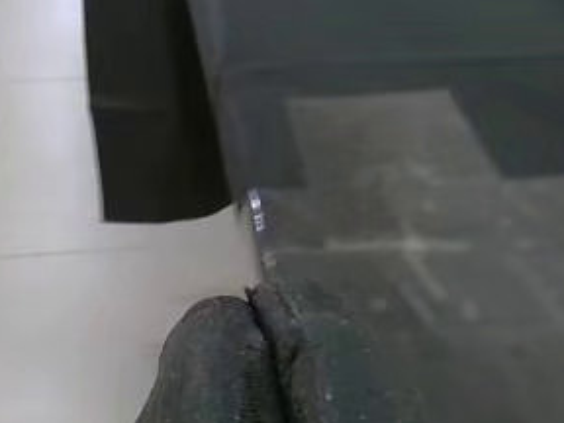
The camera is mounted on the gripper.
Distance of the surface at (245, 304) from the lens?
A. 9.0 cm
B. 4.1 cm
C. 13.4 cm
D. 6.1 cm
A.

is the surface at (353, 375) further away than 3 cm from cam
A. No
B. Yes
B.

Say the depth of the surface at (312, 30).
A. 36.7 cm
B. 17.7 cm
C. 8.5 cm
A.

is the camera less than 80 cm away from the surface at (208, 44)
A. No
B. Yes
B.

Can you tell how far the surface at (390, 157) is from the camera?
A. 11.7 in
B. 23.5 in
A.

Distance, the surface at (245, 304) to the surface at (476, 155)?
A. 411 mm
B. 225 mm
B.

